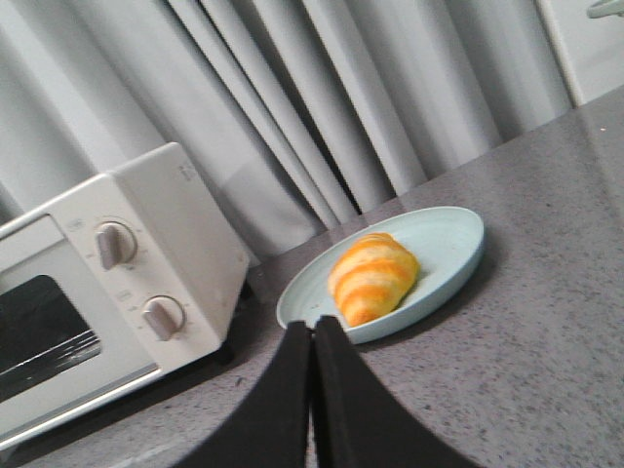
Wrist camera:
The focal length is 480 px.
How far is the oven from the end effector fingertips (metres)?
0.341
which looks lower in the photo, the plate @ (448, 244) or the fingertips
the fingertips
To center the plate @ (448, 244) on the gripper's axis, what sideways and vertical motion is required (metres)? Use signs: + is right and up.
(0.127, -0.103)
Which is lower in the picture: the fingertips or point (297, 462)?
point (297, 462)
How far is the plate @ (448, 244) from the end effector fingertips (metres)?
0.350
